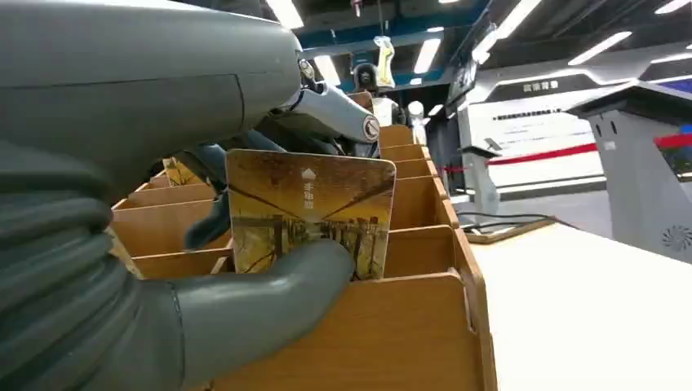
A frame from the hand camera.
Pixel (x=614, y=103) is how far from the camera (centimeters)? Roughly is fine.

103 cm

